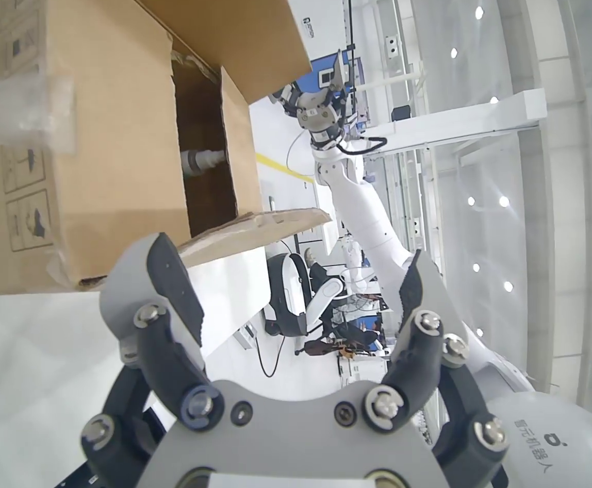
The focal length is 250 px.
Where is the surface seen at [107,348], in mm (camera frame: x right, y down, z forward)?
(-238, 132, 299)

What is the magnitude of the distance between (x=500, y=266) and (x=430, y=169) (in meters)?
3.070

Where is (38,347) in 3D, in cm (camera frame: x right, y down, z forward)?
(-26.1, 10.5, 23.1)

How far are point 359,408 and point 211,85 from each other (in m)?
0.397

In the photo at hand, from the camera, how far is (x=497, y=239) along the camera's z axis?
6173 mm

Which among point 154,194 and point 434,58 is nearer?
point 154,194

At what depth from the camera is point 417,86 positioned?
19.089 feet

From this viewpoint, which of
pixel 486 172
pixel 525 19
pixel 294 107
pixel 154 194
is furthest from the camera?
pixel 486 172

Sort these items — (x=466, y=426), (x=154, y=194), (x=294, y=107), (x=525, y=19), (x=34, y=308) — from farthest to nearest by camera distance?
(x=525, y=19)
(x=294, y=107)
(x=34, y=308)
(x=154, y=194)
(x=466, y=426)

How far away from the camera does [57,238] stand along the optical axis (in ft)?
0.440

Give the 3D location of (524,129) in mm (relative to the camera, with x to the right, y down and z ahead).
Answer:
(5221, -2633, 5265)

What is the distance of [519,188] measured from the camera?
5712mm

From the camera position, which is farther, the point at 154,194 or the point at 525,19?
the point at 525,19

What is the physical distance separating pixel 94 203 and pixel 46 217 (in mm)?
26

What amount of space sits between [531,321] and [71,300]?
7539 mm

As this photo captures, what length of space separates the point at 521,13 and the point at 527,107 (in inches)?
78.17

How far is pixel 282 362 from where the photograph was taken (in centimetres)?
250.7

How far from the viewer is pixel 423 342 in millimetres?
76

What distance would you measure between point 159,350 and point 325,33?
4190 mm

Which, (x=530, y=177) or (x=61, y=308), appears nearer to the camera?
(x=61, y=308)

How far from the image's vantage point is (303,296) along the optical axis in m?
2.248

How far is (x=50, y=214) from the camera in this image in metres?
0.134

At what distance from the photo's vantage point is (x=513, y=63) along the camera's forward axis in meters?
4.923
